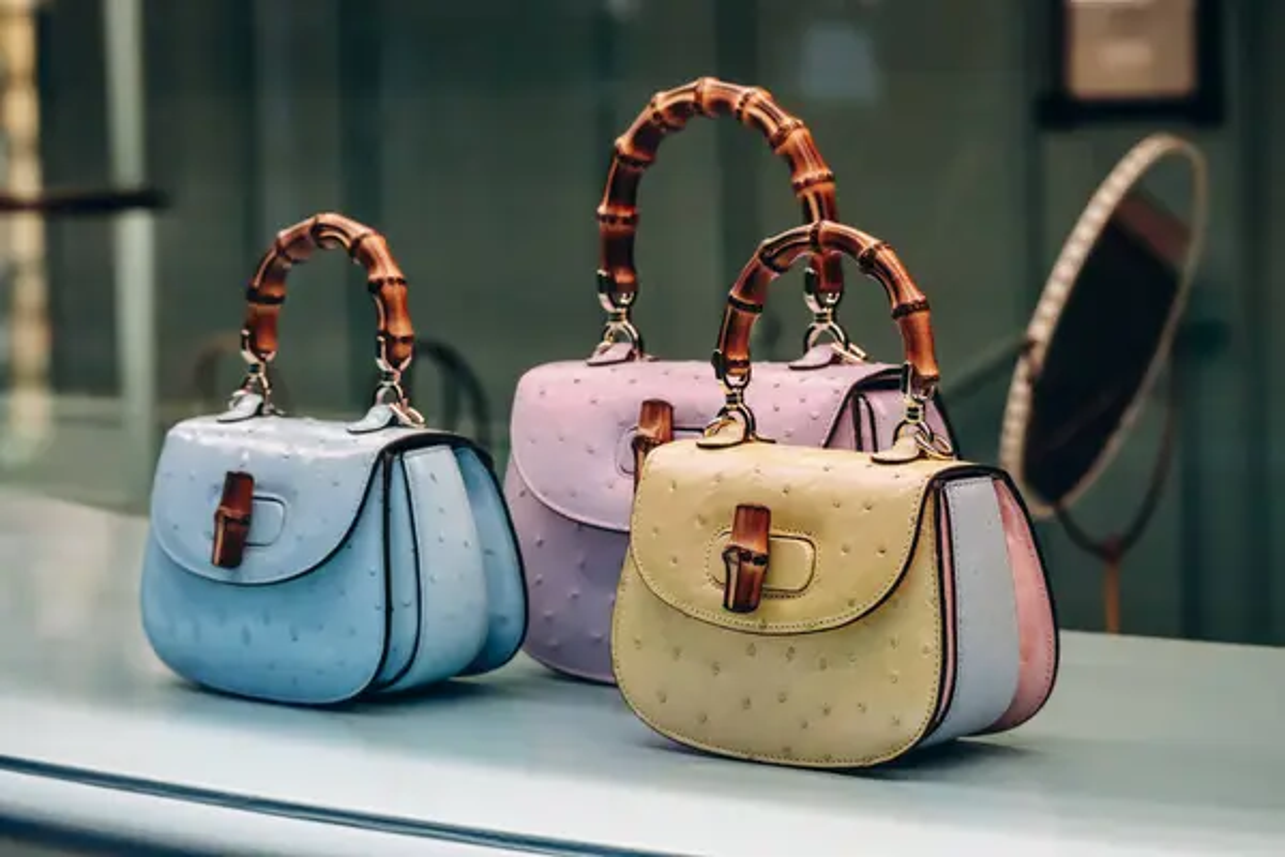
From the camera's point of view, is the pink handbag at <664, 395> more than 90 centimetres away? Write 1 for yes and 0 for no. 1
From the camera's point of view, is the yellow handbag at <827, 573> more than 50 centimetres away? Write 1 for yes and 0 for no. 1
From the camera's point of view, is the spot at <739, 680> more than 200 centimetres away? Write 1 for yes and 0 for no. 0
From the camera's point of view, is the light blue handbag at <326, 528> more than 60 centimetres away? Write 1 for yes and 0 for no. 1
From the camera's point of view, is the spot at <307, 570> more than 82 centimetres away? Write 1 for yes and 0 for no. 1
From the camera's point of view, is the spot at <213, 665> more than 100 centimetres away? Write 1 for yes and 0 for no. 1
